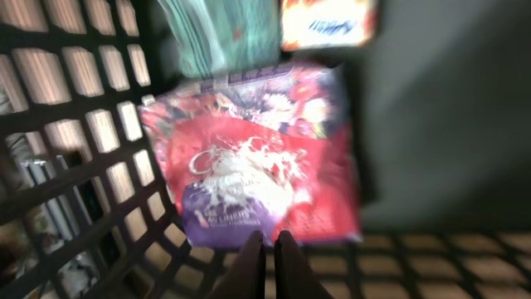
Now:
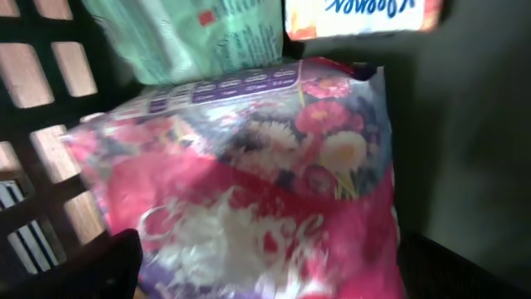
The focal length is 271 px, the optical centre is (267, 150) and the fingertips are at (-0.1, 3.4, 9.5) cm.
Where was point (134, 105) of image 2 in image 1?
[190, 87]
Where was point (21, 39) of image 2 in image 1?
[113, 44]
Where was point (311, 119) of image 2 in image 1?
[299, 91]
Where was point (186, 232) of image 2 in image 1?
[221, 168]
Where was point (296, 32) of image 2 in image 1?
[287, 46]
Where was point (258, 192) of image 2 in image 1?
[268, 137]
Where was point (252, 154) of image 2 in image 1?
[264, 114]
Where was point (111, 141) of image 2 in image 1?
[175, 110]
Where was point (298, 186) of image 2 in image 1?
[291, 131]
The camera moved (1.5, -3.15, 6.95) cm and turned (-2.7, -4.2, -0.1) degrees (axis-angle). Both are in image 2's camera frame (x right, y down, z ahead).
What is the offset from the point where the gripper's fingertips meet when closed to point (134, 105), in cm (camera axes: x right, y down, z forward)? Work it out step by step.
Match in image 1: (190, 87)
Lens distortion: small
Without the rotation = (190, 87) rotated by (2.7, 4.2, 0.1) degrees = (210, 75)
Shift in x = 210 - 134 = 76 px
Pixels from centre = 210 - 267 = -57 px
Depth = (focal length * move right - pixels from centre * move ahead) / shift = (271 * 1.5 - (-57) * 6.95) / 76 = (406.5 - (-396.15)) / 76 = 802.65 / 76 = 10.6 cm
Right of the camera = (x - centre x) * depth / focal length = (134 - 267) * 10.6 / 271 = -5.2 cm
Down from the camera = (y - centre y) * depth / focal length = (105 - 150) * 10.6 / 271 = -1.8 cm
From the fingertips = (right, down, depth) - fingertips = (-5.2, -1.8, 10.6) - (-0.1, 3.4, 9.5) = (-5.1, -5.2, 1.1) cm
Would the fingertips close on that exact spot? no
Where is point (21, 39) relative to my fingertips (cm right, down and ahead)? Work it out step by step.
Match in image 1: (113, 44)
Lens distortion: small
Without the rotation = (113, 44) rotated by (2.7, 4.2, 0.1) degrees = (136, 33)
Shift in x = 136 - 21 = 115 px
Pixels from centre = 136 - 267 = -131 px
Depth = (focal length * move right - pixels from centre * move ahead) / shift = (271 * 1.5 - (-131) * 6.95) / 115 = (406.5 - (-910.45)) / 115 = 1316.95 / 115 = 11.5 cm
Right of the camera ≈ -10.6 cm
Down from the camera ≈ -4.8 cm
From the fingertips = (right, down, depth) - fingertips = (-10.6, -4.8, 11.5) - (-0.1, 3.4, 9.5) = (-10.5, -8.2, 2.0) cm
Would the fingertips close on that exact spot? no
